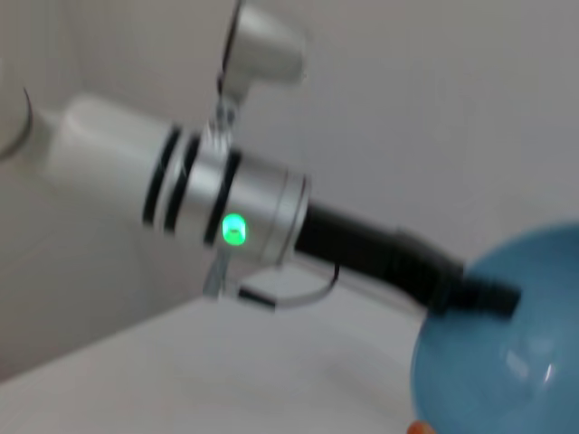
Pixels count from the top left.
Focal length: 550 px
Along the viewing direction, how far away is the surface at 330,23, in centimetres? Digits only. 59.7
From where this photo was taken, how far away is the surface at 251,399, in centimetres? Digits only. 52.8
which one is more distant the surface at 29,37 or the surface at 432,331 surface at 29,37
